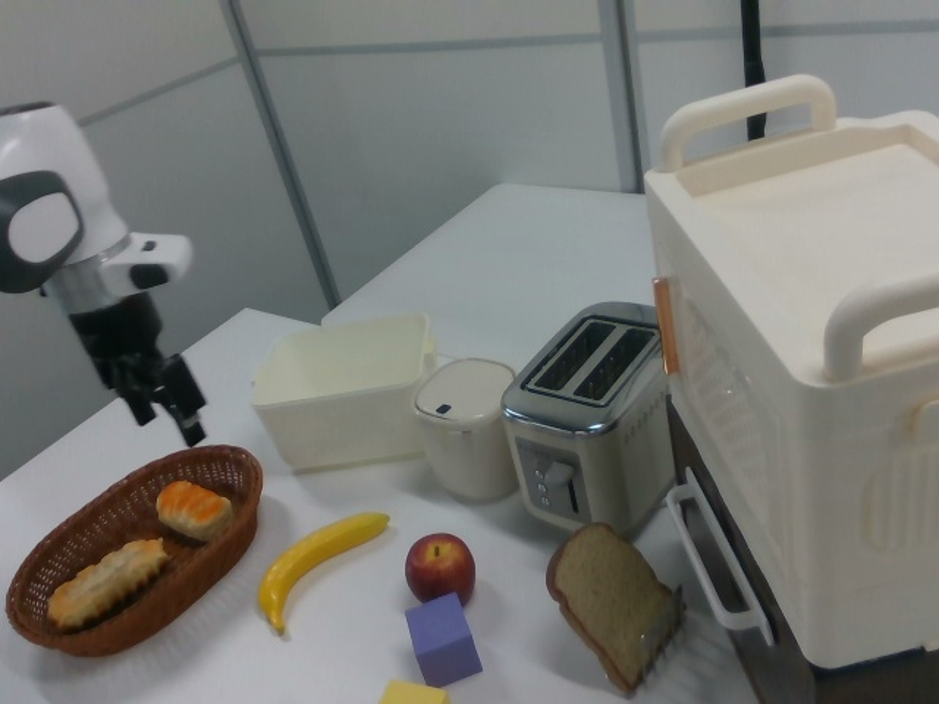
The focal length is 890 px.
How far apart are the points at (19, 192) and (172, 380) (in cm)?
22.1
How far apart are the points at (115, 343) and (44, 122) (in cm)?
20.7
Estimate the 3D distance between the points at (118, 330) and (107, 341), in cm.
1.4
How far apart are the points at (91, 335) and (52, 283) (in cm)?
6.0
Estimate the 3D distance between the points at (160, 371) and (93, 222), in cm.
14.8
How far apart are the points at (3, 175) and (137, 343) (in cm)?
20.0
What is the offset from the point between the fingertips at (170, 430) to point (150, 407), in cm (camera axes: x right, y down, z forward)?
-3.1, -2.3, 2.5
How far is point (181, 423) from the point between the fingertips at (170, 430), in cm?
5.8
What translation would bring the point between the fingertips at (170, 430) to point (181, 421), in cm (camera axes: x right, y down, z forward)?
2.7, -1.3, -5.1
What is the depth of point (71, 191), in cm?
76.0
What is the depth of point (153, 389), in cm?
86.9
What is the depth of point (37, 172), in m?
0.730
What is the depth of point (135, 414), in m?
0.947
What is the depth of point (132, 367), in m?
0.869
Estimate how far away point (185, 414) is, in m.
0.856
